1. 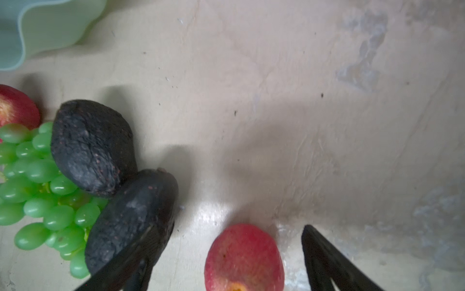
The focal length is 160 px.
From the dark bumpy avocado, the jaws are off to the right as seen in the photo.
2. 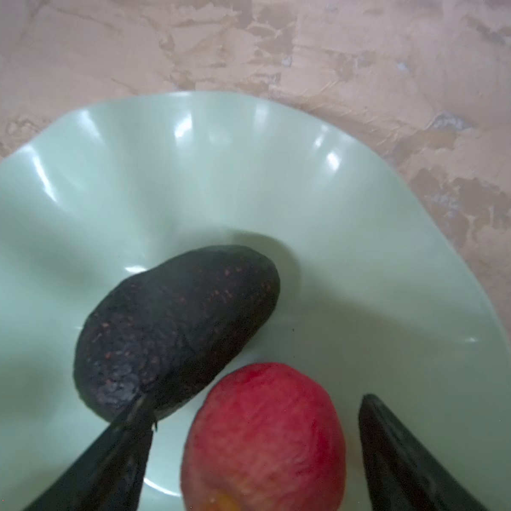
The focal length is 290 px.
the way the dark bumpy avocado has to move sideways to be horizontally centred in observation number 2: right.
